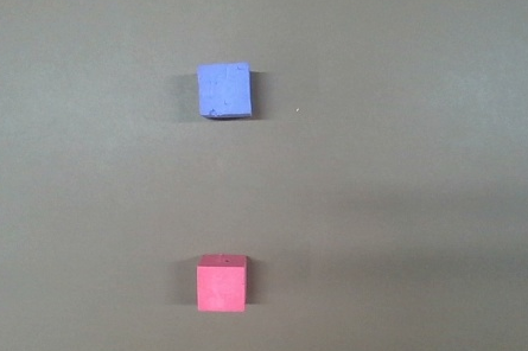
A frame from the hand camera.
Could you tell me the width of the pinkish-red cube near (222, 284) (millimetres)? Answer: Around 64 mm.
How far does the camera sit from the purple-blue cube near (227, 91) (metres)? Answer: Around 0.541 m.
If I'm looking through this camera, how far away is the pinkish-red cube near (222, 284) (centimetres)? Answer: Around 58.0 cm.
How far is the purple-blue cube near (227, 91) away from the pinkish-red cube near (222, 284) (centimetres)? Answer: Around 23.5 cm.
